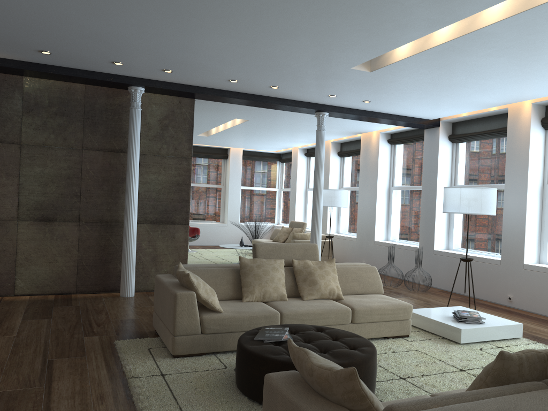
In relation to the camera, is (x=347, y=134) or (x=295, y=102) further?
(x=347, y=134)

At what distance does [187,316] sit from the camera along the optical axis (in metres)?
4.08

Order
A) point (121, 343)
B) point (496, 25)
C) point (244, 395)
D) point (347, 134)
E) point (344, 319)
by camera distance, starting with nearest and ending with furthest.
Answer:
1. point (244, 395)
2. point (496, 25)
3. point (121, 343)
4. point (344, 319)
5. point (347, 134)

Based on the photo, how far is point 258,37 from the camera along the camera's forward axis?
463 cm

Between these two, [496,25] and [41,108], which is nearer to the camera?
[496,25]

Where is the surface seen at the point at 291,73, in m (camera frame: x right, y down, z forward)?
(0.22, -1.63, 5.87)

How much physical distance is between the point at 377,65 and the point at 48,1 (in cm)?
346

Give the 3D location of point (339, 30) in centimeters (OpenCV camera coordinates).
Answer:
(60, -160, 434)

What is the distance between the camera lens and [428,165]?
28.8 ft

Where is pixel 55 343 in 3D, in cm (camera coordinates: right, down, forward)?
(-202, 127, 439)

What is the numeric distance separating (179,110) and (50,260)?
278 centimetres

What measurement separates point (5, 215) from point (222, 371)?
409 centimetres

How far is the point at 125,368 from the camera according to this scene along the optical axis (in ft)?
12.4

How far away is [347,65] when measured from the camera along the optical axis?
5.40 meters

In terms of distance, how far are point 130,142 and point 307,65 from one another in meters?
2.70

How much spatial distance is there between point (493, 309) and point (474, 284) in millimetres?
884

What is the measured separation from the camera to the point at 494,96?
6.56m

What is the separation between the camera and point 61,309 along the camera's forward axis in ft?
18.7

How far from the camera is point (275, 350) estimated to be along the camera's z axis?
3.32m

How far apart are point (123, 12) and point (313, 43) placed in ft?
5.90

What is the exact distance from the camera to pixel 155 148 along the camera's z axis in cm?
695

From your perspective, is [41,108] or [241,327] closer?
[241,327]

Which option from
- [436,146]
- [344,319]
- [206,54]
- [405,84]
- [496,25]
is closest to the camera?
[496,25]
